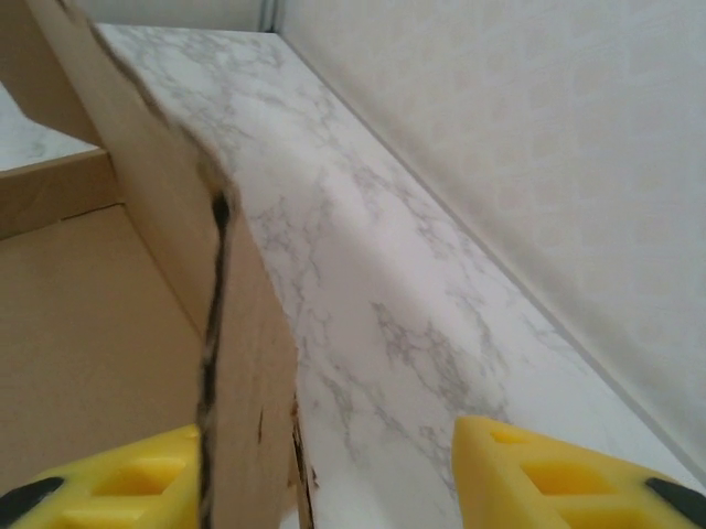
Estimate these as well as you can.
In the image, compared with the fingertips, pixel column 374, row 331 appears higher.
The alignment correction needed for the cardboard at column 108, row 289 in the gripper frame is 7.2 in to the left and 2.9 in down.
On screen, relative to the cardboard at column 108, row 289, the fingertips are lower.
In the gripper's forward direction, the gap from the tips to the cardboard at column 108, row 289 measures 8.2 in.
